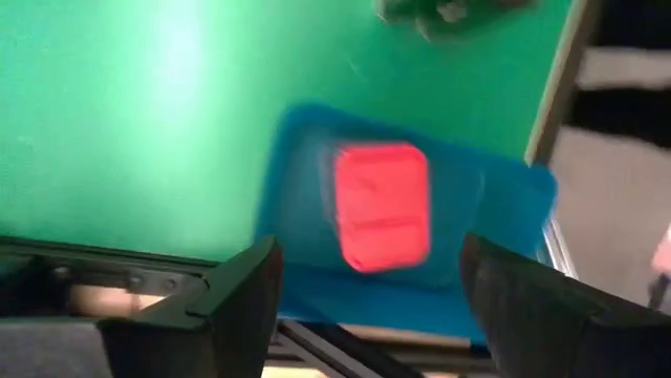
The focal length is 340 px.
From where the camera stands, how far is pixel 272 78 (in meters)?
0.236

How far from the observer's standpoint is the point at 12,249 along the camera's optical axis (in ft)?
0.721

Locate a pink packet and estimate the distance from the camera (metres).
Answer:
[382, 205], 0.182 metres

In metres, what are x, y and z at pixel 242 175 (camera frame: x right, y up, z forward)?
(-0.070, 0.012, 0.249)

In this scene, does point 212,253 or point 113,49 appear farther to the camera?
point 212,253

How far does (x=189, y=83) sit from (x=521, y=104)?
0.835 ft

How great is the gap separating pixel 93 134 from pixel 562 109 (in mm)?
357

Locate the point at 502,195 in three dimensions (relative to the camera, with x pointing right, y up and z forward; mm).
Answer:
(138, -3, 284)

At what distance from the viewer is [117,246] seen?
0.801 ft

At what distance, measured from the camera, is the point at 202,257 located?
258mm

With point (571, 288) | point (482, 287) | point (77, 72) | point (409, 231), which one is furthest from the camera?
point (77, 72)

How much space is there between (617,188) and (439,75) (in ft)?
4.013

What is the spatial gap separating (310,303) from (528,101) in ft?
0.768

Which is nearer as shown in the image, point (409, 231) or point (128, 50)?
point (409, 231)

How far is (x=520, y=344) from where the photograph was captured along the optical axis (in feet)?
0.246

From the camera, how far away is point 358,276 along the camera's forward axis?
277mm

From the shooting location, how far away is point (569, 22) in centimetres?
26.5

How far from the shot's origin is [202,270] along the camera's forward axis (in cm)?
24.3
